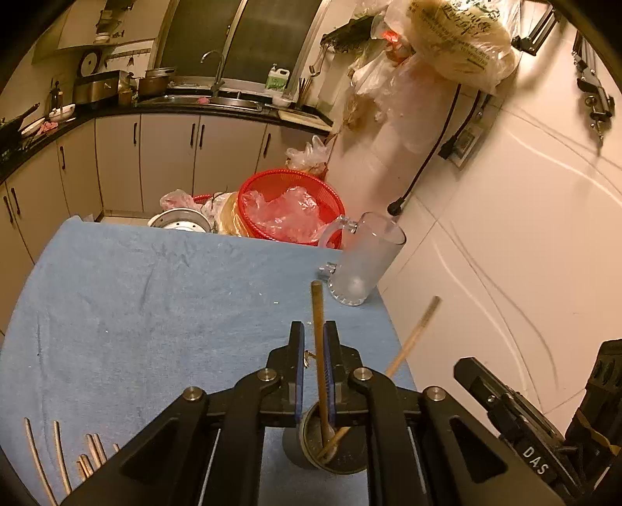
the blue towel @ column 156, row 292 depth value: 0.302 m.
depth reading for the metal pot @ column 181, row 220: 0.708 m.
farthest of the round metal utensil holder @ column 350, row 465 and the red basket @ column 292, row 202: The red basket.
estimated depth of the white wall @ column 505, row 234: 0.299 m.
camera-to-surface at column 168, row 178 distance: 1.172 m.
farthest of the surface at column 149, row 438 and the surface at column 356, row 269: The surface at column 356, row 269.
the surface at column 184, row 142 distance to camera: 1.041 m.
